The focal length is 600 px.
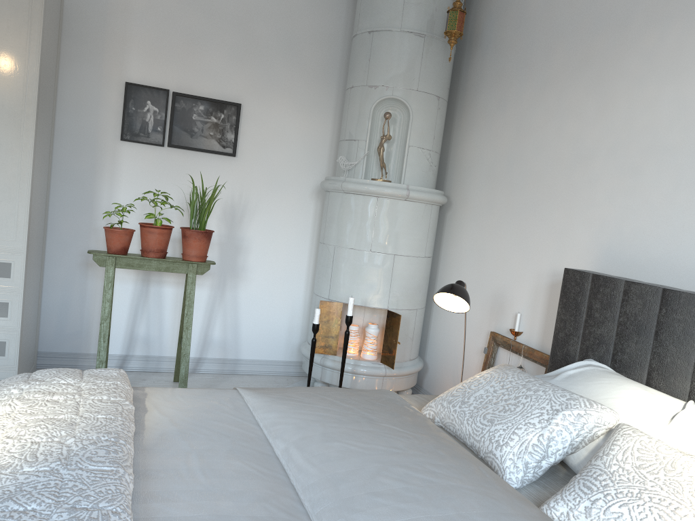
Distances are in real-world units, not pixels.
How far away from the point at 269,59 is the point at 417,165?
1.21 meters

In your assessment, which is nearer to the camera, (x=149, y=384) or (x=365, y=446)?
(x=365, y=446)

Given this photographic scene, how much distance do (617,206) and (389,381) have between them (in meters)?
1.63

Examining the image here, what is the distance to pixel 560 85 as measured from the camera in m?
2.85

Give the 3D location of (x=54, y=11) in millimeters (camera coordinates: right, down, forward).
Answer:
(-1488, -1323, 3057)

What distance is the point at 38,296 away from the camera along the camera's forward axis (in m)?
3.38

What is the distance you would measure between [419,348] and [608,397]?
2.19 m

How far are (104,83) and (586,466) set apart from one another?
329 cm

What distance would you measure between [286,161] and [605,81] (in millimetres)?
2027

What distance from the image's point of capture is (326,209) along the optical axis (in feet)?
11.9

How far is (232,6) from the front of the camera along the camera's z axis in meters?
3.69

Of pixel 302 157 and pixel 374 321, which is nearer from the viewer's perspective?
pixel 374 321

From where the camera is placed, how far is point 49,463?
1.17 meters

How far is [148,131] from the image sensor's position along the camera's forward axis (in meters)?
3.63

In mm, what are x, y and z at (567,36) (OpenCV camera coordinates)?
(1036, -1111, 2840)

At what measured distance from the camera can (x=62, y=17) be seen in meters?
3.29

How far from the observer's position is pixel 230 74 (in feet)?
12.3

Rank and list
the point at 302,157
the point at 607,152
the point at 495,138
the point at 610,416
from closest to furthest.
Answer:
the point at 610,416 < the point at 607,152 < the point at 495,138 < the point at 302,157

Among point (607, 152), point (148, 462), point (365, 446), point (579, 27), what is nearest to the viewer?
point (148, 462)

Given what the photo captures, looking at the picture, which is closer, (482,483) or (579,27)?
(482,483)

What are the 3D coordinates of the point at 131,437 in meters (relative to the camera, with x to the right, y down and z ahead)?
(-0.50, 0.39, 1.40)

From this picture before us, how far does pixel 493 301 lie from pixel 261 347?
163cm

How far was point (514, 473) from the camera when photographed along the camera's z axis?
59.5 inches
